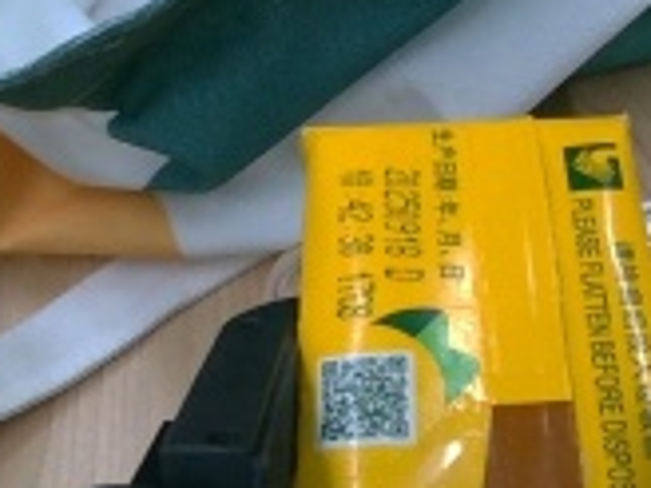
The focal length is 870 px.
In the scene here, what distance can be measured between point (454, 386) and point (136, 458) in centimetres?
14.1

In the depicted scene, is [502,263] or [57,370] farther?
[57,370]

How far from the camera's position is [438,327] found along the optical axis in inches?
3.27

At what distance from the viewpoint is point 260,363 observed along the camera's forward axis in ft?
0.269

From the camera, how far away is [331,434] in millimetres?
80

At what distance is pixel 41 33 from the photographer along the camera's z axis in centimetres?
19.8

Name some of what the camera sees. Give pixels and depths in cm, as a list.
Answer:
- yellow drink carton [482, 470]: 7.4 cm

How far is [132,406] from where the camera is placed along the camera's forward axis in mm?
209

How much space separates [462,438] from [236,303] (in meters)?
0.149

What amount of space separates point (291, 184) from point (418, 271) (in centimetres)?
12.0

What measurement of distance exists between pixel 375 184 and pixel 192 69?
0.271 ft

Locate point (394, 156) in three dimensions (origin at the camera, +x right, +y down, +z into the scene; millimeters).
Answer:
(8, -9, 95)

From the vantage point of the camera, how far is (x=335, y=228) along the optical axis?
91mm

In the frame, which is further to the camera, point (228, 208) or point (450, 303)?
point (228, 208)

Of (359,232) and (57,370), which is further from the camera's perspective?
(57,370)

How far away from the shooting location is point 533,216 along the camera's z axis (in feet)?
0.292

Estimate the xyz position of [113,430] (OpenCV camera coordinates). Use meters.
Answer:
(-0.050, 0.044, 0.207)

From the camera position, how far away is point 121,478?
0.202m
